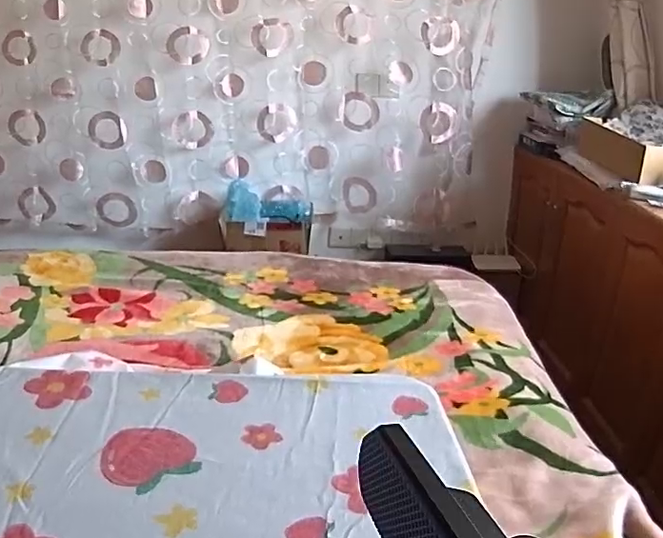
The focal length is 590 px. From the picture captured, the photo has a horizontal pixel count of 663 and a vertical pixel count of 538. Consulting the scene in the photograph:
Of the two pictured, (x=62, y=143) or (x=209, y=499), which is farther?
(x=62, y=143)

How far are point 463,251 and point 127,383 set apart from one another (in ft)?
5.822

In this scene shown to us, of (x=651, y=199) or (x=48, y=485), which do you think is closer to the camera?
(x=48, y=485)

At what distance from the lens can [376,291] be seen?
1.360m

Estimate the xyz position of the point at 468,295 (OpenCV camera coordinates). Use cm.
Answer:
(33.0, 6.1, 139.0)

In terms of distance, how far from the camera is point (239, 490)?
38.3 cm

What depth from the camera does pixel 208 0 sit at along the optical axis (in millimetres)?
1826

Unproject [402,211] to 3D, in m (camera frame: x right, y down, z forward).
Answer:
(0.258, -0.201, 2.110)

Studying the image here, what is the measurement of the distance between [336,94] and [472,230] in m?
0.695

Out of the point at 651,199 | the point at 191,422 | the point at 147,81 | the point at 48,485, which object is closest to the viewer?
the point at 48,485

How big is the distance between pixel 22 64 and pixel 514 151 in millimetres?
1804

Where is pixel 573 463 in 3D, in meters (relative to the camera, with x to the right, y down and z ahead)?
(0.376, 0.274, 0.797)

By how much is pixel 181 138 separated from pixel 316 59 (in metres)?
0.548

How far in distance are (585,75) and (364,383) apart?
1946 mm

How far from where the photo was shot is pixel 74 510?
0.342 metres

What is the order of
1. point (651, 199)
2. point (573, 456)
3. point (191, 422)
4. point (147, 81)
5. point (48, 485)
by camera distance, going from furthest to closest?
point (147, 81)
point (651, 199)
point (573, 456)
point (191, 422)
point (48, 485)

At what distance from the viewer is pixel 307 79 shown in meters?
1.954

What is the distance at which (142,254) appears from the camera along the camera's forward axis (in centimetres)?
144.5

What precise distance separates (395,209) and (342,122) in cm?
35.9

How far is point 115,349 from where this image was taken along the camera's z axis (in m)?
1.021

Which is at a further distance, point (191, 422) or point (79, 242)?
point (79, 242)

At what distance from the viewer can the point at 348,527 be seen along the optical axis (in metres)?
0.359

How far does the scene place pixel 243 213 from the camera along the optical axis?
6.441ft
